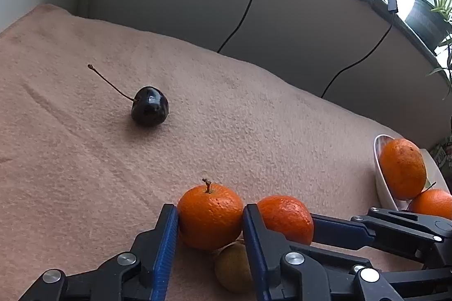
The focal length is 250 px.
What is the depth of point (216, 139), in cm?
19.3
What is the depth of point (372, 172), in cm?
26.5
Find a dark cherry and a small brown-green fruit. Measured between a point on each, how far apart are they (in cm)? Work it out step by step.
Dark cherry: pixel (150, 111), depth ≈ 16.3 cm
Small brown-green fruit: pixel (232, 268), depth ≈ 11.5 cm
Difference in the image plane ≈ 9.8 cm
Depth difference = 16.3 - 11.5 = 4.8 cm
Total distance = √(difference in the image plane² + depth difference²) = √(9.8² + 4.8²) = 10.9 cm
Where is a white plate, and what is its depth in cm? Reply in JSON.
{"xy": [382, 186], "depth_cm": 20.7}
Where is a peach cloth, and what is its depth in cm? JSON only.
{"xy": [10, 202], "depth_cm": 9.9}
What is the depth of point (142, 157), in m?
0.156
